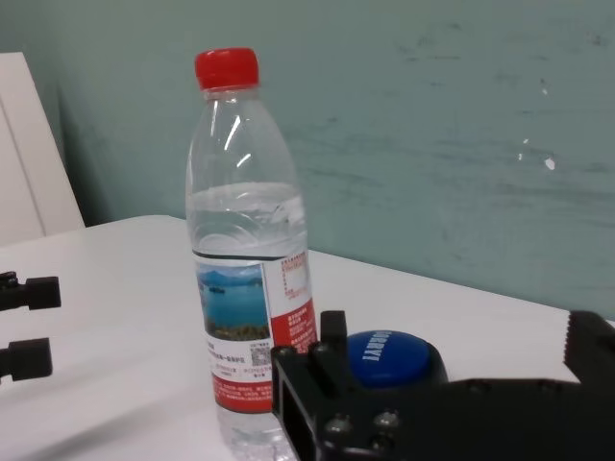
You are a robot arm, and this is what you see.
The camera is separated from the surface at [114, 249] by 82.9 centimeters.
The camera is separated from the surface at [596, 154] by 45.1 centimeters.
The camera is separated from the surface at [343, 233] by 68.9 centimeters.
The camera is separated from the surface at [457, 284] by 57.7 centimeters.
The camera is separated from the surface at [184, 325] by 54.0 centimeters.
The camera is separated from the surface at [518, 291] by 53.3 centimeters.
